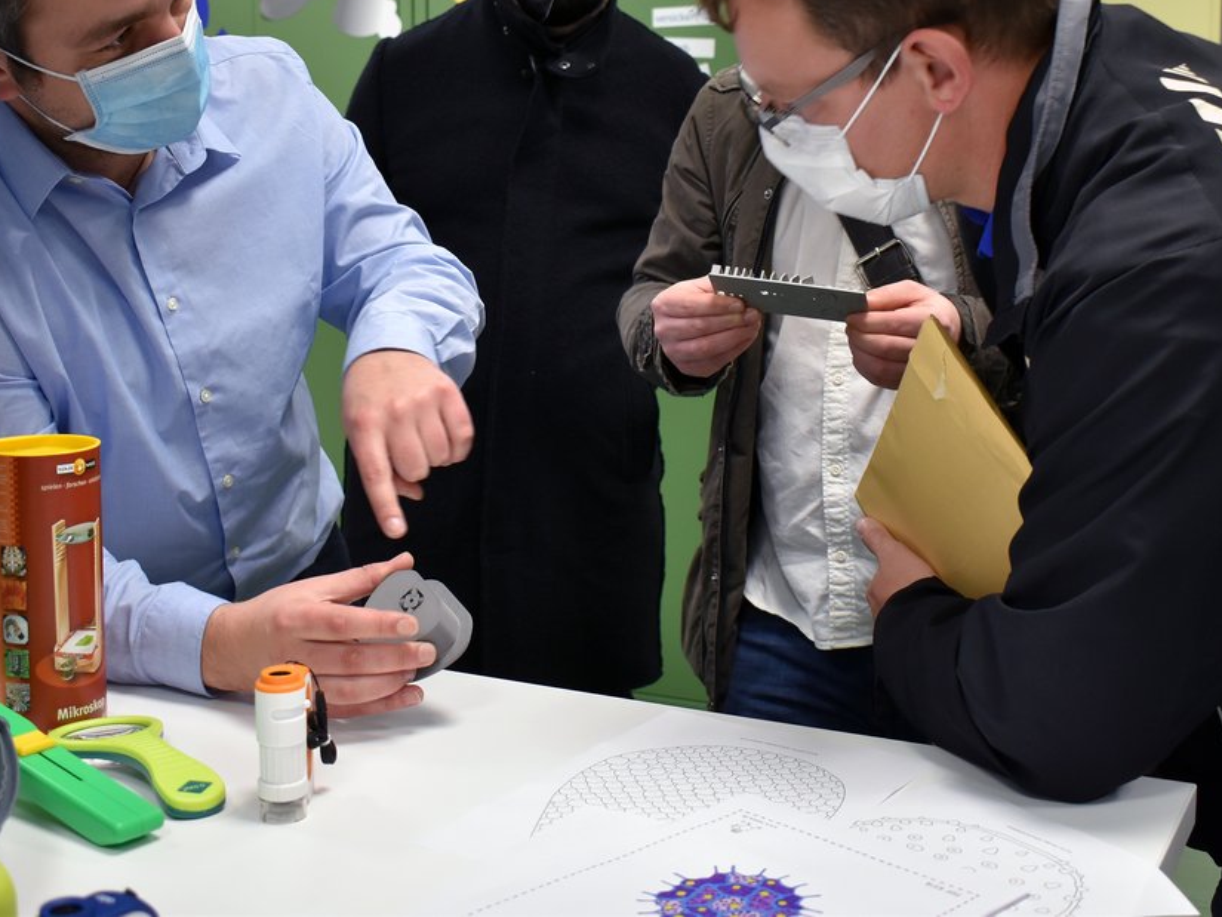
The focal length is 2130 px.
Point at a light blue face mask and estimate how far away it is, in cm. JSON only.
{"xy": [141, 92], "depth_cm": 152.1}
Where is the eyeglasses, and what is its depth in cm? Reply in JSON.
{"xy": [803, 99], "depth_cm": 135.4}
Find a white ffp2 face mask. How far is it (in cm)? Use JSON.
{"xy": [840, 168], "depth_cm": 139.4}
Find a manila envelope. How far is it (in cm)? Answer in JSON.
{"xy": [947, 471], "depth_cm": 133.2}
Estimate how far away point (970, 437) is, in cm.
130.6
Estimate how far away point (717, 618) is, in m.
1.75
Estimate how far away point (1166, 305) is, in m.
1.16
